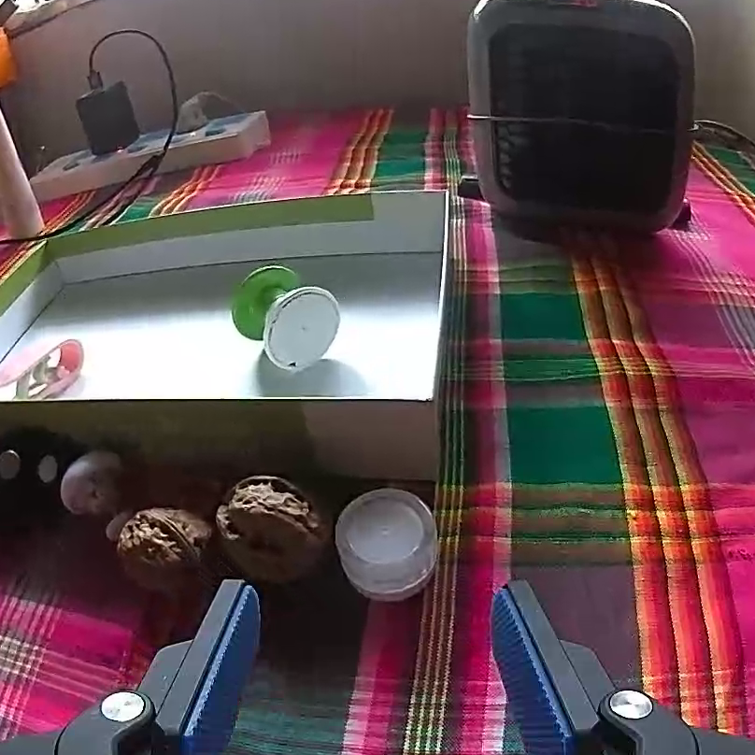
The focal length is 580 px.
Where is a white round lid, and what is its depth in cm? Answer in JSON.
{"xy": [386, 542], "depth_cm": 15.0}
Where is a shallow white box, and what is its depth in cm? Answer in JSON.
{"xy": [374, 431], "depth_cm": 16.7}
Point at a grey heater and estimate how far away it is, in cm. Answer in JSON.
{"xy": [578, 113], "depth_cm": 23.2}
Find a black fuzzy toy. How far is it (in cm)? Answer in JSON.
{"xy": [19, 464], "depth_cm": 17.8}
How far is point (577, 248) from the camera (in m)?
0.270
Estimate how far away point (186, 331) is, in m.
0.259
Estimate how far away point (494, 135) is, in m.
0.258
